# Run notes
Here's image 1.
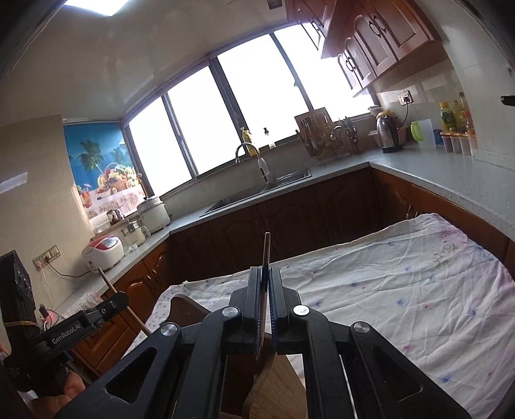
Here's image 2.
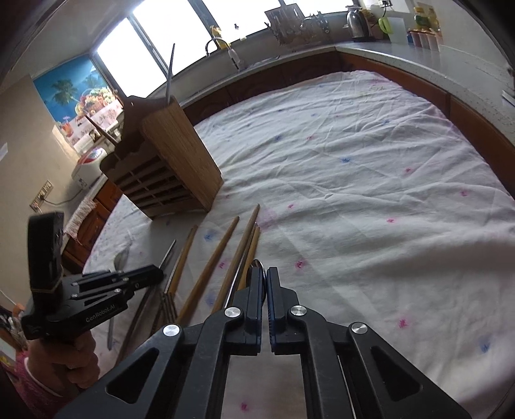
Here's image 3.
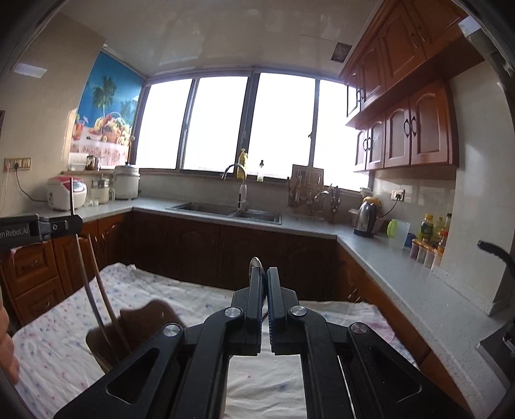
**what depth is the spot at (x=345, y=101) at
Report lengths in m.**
1.51 m

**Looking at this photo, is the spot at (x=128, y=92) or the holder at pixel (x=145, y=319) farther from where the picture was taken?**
The spot at (x=128, y=92)

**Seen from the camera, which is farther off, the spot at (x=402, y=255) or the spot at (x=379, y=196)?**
The spot at (x=379, y=196)

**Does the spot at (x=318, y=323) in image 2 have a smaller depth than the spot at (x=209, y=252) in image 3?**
Yes

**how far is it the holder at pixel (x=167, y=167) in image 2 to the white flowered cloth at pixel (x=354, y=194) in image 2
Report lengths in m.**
0.19 m

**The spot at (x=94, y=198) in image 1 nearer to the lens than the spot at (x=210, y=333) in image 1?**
No

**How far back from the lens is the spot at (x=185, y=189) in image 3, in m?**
1.81 m

